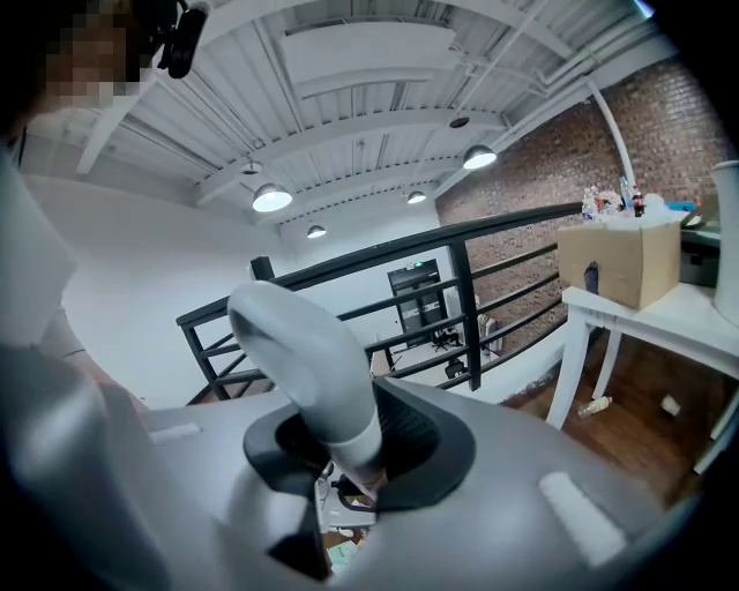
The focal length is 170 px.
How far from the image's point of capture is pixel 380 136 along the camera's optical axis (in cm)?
251.2

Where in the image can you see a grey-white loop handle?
(306, 345)

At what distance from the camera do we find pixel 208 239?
2287mm

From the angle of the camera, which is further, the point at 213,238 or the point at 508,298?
the point at 213,238

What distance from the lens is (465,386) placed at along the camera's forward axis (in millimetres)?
854

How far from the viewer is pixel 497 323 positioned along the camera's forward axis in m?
4.177

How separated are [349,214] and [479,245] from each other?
4177mm

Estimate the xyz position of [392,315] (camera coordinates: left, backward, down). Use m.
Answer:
(-0.984, -6.364, 0.910)

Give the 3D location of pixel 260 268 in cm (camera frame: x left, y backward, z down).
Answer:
(111.0, -167.6, -24.2)

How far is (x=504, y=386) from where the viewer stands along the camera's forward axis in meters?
0.767

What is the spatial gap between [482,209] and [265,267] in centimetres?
487.5

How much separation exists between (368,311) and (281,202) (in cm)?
214.3

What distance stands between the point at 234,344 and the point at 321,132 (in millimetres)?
2733

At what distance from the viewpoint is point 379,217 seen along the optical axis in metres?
5.675

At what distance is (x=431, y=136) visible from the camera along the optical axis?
269.2cm

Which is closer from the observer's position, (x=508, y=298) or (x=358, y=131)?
(x=508, y=298)

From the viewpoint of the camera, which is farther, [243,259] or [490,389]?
[243,259]

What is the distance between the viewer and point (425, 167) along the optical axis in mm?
3807
